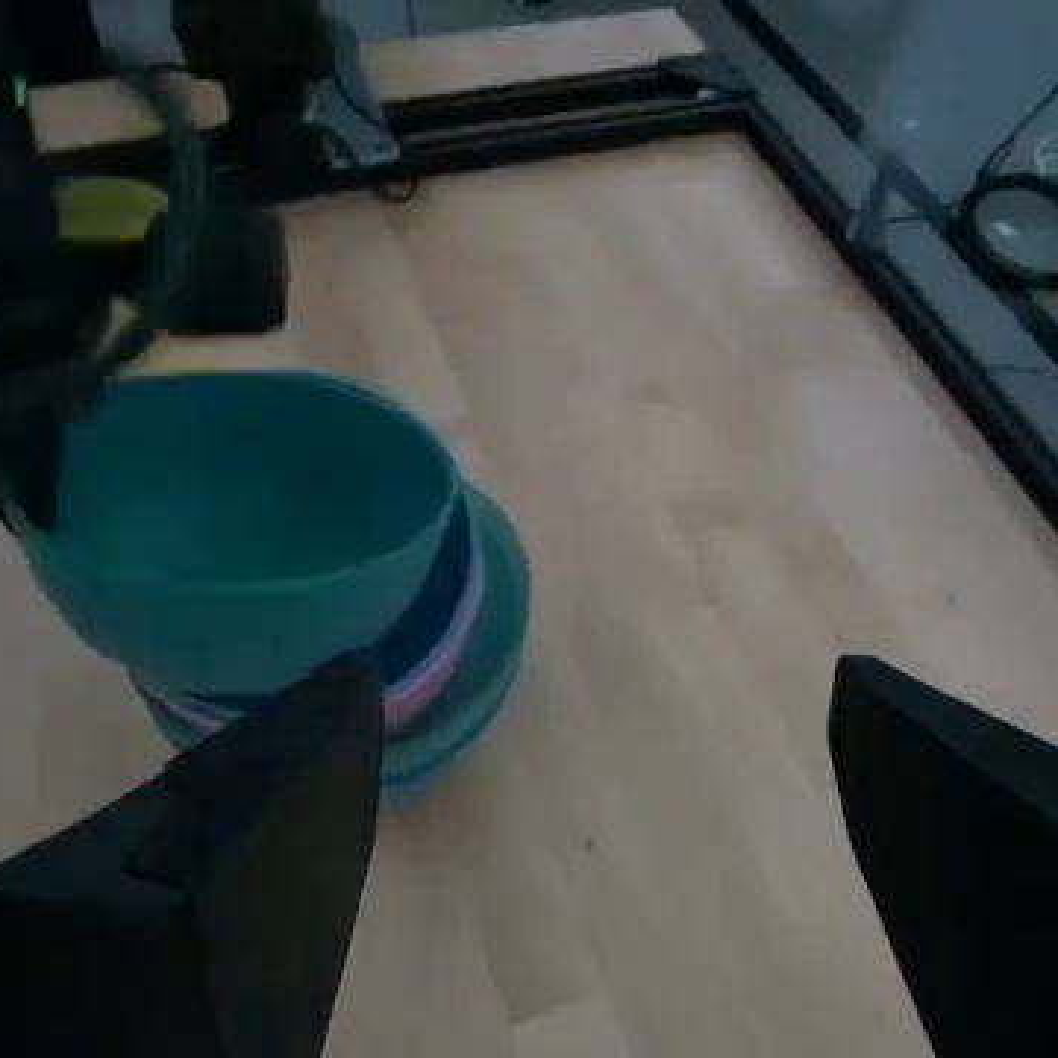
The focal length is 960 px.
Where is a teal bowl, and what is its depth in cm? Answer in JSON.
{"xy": [257, 483], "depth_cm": 39.0}
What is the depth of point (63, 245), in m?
0.271
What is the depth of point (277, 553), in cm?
39.4
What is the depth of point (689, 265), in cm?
66.2
